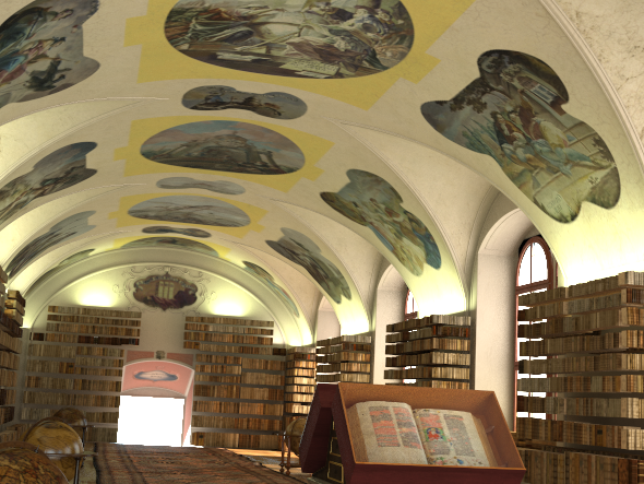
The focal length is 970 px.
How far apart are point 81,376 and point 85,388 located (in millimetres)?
967

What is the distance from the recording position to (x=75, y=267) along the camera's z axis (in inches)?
1448

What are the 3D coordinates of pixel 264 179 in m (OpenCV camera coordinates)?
(-1.47, -1.60, 24.78)

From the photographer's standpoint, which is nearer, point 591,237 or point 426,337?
point 591,237

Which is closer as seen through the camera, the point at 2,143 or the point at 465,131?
the point at 465,131

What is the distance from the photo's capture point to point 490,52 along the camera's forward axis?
46.1 feet

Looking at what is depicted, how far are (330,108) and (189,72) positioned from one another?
2928 millimetres

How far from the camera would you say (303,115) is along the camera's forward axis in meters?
19.2

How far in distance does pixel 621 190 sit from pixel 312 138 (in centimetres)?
770

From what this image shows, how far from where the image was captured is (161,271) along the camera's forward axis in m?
37.5

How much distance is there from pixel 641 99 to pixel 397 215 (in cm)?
960

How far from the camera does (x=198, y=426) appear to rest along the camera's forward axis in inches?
1422

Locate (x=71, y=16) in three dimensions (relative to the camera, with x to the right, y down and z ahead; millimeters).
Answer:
(-3406, -3058, 13115)

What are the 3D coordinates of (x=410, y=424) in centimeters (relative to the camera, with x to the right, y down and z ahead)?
(64, 131, 700)

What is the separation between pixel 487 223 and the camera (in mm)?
21004

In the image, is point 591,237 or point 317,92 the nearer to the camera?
point 591,237

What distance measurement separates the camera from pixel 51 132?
61.3 feet

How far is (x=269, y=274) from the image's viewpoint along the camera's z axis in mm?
36581

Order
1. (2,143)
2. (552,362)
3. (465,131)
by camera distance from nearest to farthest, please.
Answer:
(552,362)
(465,131)
(2,143)

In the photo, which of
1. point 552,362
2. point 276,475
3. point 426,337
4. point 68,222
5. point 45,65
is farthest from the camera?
point 68,222

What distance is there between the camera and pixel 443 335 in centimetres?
2127

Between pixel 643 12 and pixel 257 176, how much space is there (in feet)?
45.2

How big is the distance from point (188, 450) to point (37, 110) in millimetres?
18332
